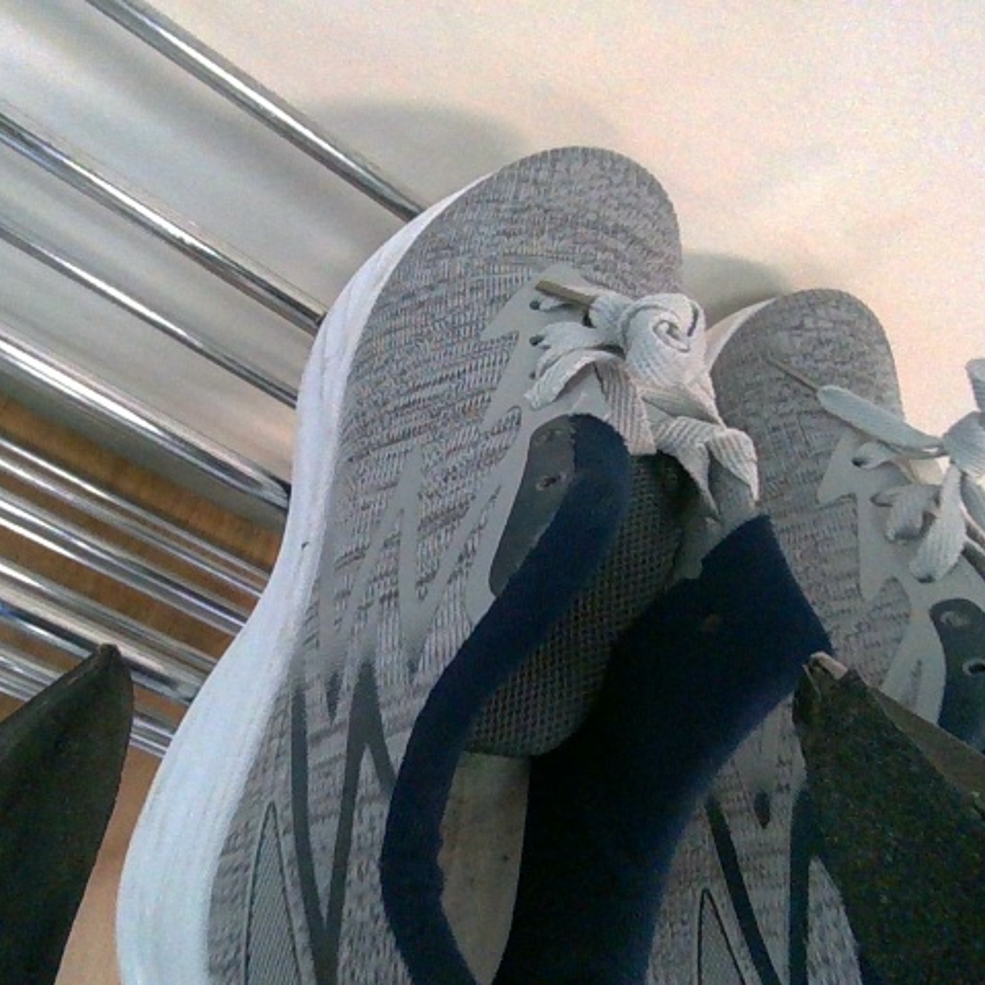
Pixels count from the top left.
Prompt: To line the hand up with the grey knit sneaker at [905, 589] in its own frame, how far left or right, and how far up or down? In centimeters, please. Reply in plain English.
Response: Aligning the claw with the grey knit sneaker at [905, 589] in the gripper frame takes 12.2 cm to the right and 5.1 cm down.

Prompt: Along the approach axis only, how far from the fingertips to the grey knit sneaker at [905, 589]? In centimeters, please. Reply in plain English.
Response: Only counting the approach direction, the grey knit sneaker at [905, 589] is forward of the fingertip plane by 8.8 cm.

